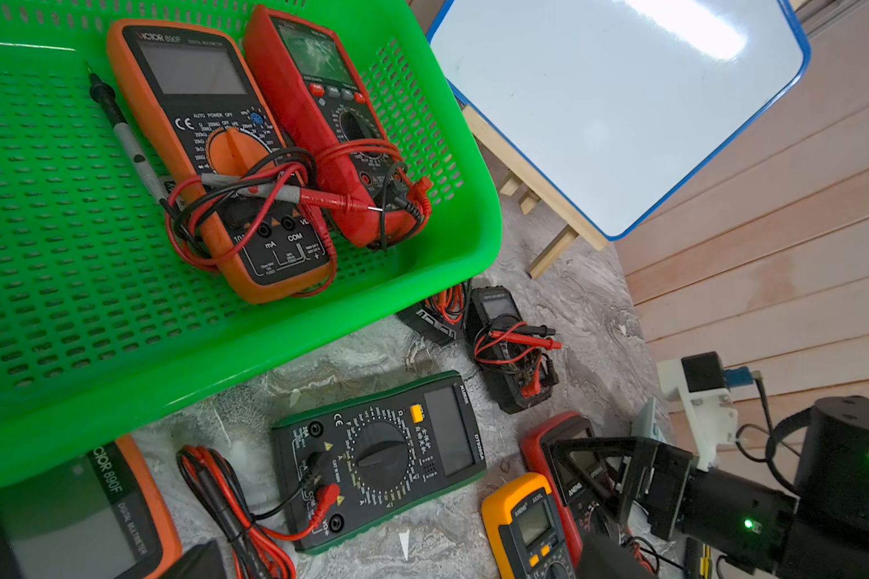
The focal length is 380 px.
To push the orange multimeter @ (33, 549) off the nearer of the photo's left and right edges, which side of it do I poke, left or right?
Options: right | left
-> right
After a vertical cut through the gripper's center, which piece, right or left, should I keep to hold on to the orange multimeter @ (33, 549)?
Options: right | left
-> left
